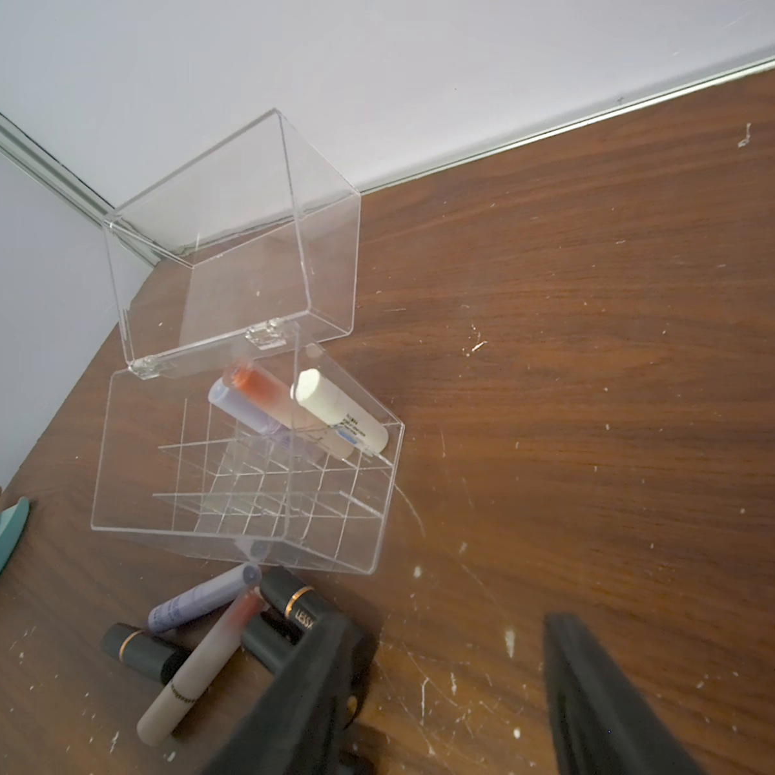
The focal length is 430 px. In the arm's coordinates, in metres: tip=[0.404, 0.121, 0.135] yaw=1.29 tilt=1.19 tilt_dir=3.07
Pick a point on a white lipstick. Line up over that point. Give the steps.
White lipstick: at (340, 420)
Spot straight below the gripper: (560, 693)
Offset right in the image ≈ -0.093 m
Offset up in the image ≈ 0.123 m
Image right, in the arm's axes = (cos(yaw), sin(yaw)) = (cos(1.29), sin(1.29)) = (0.277, 0.961)
Image up, in the arm's axes = (-sin(yaw), cos(yaw)) = (-0.961, 0.277)
Move = offset right × image right + offset up × image up = -0.093 × (0.277, 0.961) + 0.123 × (-0.961, 0.277) = (-0.144, -0.055) m
Goal = tip + move = (0.404, 0.121) + (-0.144, -0.055) = (0.260, 0.066) m
Length of the move = √((-0.144)² + (-0.055)²) = 0.154 m
Already lined up (within 0.02 m)? 0.154 ≥ 0.02, so no
